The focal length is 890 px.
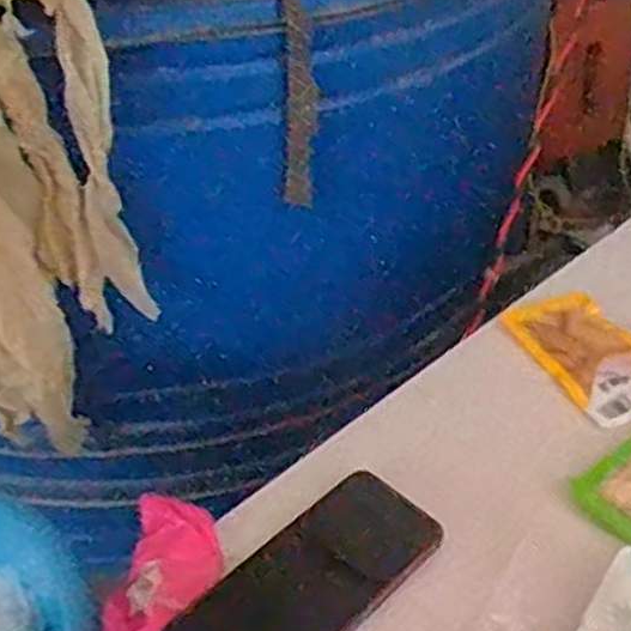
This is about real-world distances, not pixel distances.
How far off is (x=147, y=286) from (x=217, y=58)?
0.727ft

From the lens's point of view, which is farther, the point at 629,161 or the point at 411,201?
the point at 629,161

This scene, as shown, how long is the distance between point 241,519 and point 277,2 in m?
0.421

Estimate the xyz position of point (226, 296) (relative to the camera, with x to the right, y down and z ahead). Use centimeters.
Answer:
(-8.4, -1.9, 88.0)

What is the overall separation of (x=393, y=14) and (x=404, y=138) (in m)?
0.131

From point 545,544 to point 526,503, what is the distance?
0.033 meters

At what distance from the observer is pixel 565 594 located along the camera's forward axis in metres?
0.515

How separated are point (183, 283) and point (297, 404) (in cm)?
22.8

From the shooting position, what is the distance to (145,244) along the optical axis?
0.815 metres

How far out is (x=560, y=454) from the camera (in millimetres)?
598

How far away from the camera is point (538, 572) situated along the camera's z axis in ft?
1.740

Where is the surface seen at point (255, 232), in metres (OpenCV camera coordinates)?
(-0.055, -0.078, 0.842)

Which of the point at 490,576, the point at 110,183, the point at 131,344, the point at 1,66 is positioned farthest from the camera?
the point at 131,344

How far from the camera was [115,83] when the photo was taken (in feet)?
2.321

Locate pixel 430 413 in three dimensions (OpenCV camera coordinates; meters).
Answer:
(0.083, 0.070, 0.640)

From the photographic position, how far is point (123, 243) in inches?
31.95

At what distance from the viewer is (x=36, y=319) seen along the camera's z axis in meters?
0.777

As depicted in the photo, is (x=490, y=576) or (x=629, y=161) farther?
(x=629, y=161)

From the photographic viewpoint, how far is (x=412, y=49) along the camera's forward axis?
2.596 feet

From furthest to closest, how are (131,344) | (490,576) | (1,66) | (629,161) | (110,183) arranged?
(629,161) → (131,344) → (110,183) → (1,66) → (490,576)

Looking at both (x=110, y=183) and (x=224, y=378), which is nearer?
(x=110, y=183)

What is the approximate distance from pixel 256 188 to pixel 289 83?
0.109 metres

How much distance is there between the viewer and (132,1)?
0.705 meters
